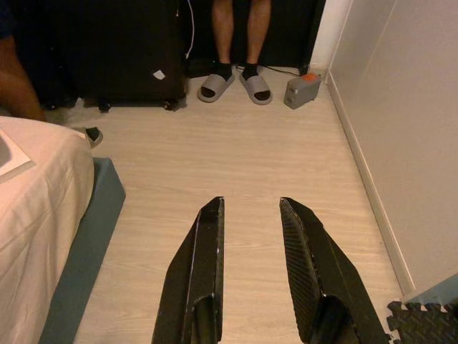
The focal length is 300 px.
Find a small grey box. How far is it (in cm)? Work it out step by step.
Location: (303, 87)
Edges: (284, 99), (321, 80)
Apparent size = √((321 - 284)² + (99 - 80)²) = 42 px
Actual size ≈ 19.4 cm
Depth = focal length × actual size / apparent size = 300 × 19.4 / 42 = 138.6 cm
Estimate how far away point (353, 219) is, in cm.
101.1
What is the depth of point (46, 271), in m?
0.590
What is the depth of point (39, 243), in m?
0.575
